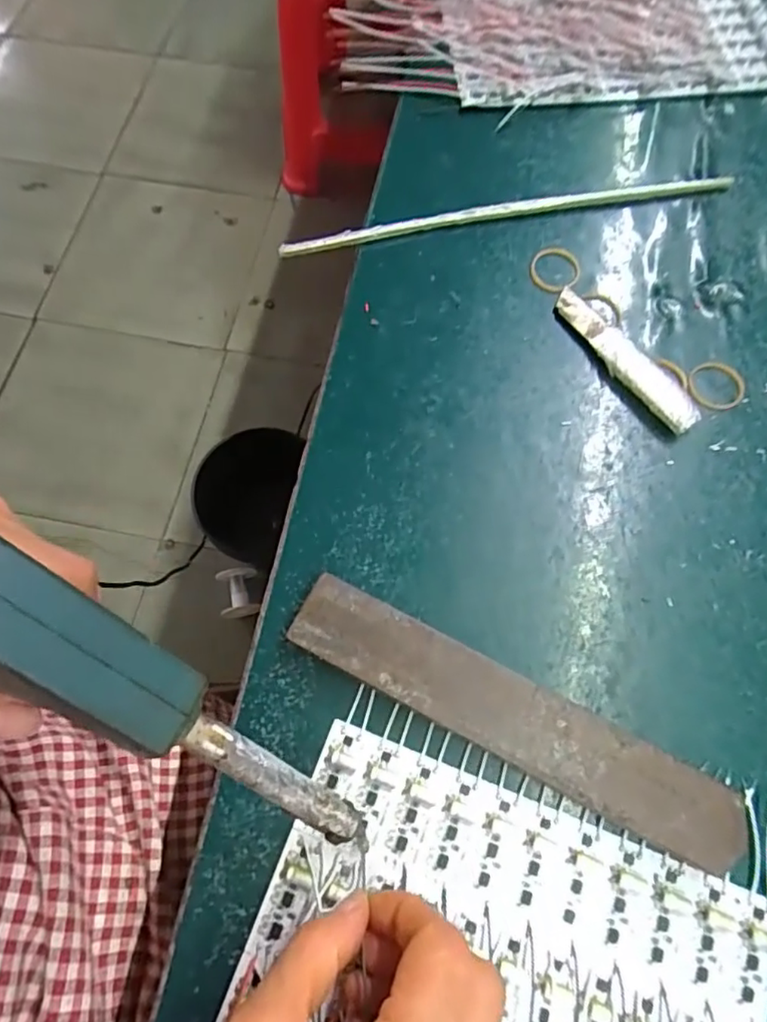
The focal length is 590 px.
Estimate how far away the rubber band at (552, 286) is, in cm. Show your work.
Edge pixels: (528, 270), (580, 270)
Physical size ≈ 3.0 cm
Size in pixels = 580 - 528 = 52 px
Depth = focal length · physical size / size in pixels = 590 · 3.0 / 52 = 34.0 cm
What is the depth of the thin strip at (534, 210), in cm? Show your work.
Edge pixels: (277, 250), (734, 178)
Physical size ≈ 27.0 cm
Size in pixels = √((734 - 277)² + (250 - 178)²) = 463 px
Depth = focal length · physical size / size in pixels = 590 · 27.0 / 463 = 34.4 cm
